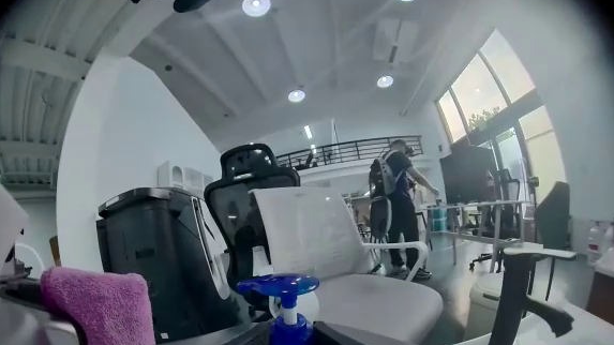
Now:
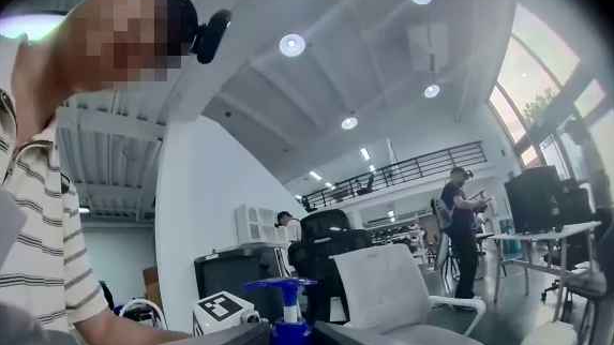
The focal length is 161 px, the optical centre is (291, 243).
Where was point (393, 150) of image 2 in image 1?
[336, 132]
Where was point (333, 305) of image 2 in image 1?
[257, 256]
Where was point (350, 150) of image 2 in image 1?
[293, 125]
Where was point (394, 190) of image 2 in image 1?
[332, 168]
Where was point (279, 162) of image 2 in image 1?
[217, 128]
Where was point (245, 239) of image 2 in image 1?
hidden
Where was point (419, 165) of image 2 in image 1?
[358, 148]
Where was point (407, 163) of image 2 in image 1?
[347, 145]
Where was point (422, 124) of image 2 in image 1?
[368, 112]
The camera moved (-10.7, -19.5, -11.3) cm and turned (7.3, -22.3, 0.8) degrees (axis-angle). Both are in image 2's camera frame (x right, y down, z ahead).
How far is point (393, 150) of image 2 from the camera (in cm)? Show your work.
Same point in image 1: (336, 132)
Lens distortion: too large to triangulate
Depth ~ 448.6 cm
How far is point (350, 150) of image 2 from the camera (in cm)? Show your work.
Same point in image 1: (293, 125)
Lens distortion: too large to triangulate
Depth ~ 501.4 cm
